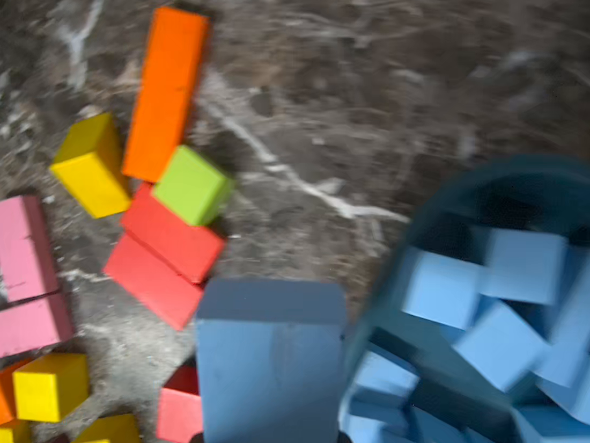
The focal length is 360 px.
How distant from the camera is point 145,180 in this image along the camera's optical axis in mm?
207

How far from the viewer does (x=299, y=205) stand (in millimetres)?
214

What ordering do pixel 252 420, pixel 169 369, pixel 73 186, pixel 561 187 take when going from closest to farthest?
pixel 252 420 < pixel 561 187 < pixel 73 186 < pixel 169 369

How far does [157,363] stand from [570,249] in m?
0.24

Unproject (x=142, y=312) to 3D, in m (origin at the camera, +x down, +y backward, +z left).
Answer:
(0.056, -0.223, 0.100)

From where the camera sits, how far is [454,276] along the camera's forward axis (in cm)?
17.8

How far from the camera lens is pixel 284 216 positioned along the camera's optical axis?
21.5 cm

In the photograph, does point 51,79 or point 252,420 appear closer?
point 252,420

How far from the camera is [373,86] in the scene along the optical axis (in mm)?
208

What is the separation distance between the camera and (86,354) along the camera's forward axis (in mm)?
228

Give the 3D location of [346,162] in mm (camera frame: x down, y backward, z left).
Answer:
(-30, -211, -28)

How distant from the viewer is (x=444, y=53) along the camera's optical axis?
205 mm

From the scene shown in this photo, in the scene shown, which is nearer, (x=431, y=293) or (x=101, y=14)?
(x=431, y=293)

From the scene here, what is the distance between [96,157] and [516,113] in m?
0.23

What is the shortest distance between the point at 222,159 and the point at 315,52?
0.08 meters

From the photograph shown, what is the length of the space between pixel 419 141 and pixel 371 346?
0.11 meters

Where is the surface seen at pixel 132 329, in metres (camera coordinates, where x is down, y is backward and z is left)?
(0.066, -0.224, 0.107)

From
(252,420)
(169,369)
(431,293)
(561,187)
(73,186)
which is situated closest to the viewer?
(252,420)

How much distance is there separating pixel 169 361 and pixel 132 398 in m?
0.04

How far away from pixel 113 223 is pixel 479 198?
216 millimetres

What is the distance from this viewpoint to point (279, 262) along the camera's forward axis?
217 mm

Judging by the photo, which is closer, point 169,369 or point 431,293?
point 431,293

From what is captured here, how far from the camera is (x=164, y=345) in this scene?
223 mm
